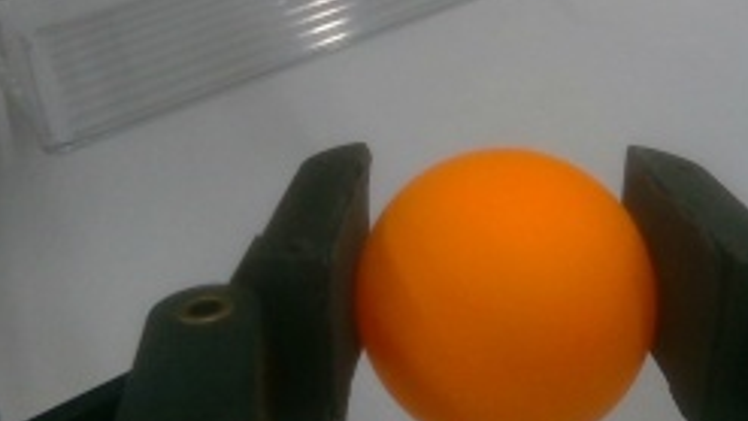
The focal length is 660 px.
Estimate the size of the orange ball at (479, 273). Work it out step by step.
Physical size ≈ 3.6 cm
Edges: (399, 193), (613, 408)
Size in the image = √((613 - 399)² + (408 - 193)²) = 303 px
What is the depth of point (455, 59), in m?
0.298
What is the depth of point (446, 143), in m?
0.264
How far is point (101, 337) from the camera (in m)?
0.211
